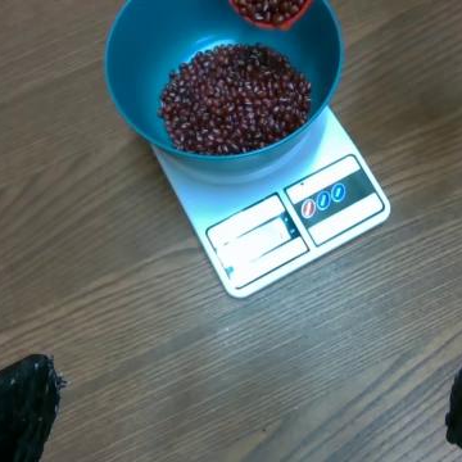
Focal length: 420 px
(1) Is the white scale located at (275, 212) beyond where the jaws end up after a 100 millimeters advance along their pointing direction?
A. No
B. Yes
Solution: B
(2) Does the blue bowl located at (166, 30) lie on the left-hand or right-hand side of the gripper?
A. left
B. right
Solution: A
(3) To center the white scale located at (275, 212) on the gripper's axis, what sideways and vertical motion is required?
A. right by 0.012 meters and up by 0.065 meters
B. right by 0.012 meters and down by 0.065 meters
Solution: B
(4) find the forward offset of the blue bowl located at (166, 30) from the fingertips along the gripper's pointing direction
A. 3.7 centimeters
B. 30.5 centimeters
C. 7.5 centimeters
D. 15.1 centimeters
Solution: B
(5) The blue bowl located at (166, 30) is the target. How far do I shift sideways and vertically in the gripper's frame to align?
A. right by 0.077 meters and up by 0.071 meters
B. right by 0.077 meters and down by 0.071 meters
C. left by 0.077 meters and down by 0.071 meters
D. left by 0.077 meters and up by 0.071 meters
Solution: D
